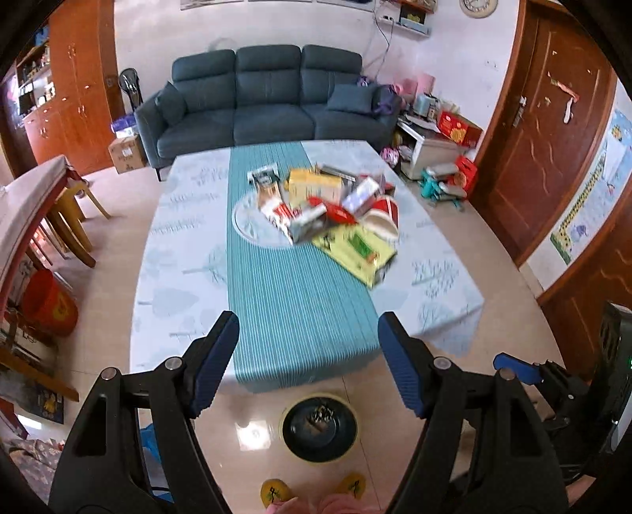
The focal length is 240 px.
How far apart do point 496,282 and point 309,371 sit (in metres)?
1.614

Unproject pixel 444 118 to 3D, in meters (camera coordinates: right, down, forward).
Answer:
(1.180, -1.139, 1.660)

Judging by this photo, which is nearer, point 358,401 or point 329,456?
point 329,456

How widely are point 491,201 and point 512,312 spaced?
1.139 m

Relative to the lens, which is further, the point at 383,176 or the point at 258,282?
the point at 383,176

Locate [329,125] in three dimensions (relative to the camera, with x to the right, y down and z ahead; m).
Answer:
(0.151, -0.929, 1.657)

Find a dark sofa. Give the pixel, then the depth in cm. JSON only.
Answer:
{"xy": [269, 95], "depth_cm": 190.6}

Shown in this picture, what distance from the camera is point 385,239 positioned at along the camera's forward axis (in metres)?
0.487

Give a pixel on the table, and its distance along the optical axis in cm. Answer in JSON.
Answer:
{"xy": [186, 253], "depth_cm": 42.4}

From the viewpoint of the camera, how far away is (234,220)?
49.0 cm

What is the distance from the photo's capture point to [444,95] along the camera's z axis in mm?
1818

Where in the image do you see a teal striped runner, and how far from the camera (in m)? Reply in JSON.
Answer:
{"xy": [292, 301], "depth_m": 0.379}

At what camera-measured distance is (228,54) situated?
5.264ft

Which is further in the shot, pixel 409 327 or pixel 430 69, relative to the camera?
pixel 430 69

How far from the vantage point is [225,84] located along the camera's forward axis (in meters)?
1.755

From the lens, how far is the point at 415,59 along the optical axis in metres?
2.022

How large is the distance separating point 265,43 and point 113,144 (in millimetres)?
1770

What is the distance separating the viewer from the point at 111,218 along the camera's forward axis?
1386mm

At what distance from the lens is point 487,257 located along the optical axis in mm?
1446

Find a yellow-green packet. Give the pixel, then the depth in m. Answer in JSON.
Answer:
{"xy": [358, 249], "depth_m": 0.438}

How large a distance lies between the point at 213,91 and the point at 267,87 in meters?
0.500

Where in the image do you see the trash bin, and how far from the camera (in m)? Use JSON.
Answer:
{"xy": [319, 431], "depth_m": 0.717}
